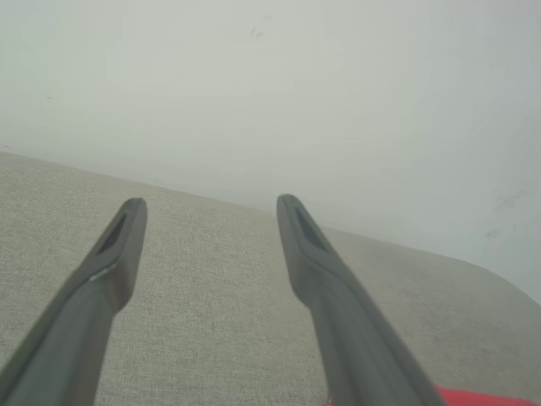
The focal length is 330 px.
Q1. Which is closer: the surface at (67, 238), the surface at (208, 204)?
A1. the surface at (67, 238)

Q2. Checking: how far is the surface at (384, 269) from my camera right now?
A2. 49.5cm

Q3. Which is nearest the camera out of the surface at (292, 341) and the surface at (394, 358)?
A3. the surface at (394, 358)

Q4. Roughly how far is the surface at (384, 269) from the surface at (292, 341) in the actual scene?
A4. 24.3cm

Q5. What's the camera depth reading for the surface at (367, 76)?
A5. 64.0cm

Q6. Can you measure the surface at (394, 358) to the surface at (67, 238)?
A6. 31.7cm

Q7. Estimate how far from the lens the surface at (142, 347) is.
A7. 23.4cm

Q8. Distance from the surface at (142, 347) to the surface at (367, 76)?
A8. 60.0cm

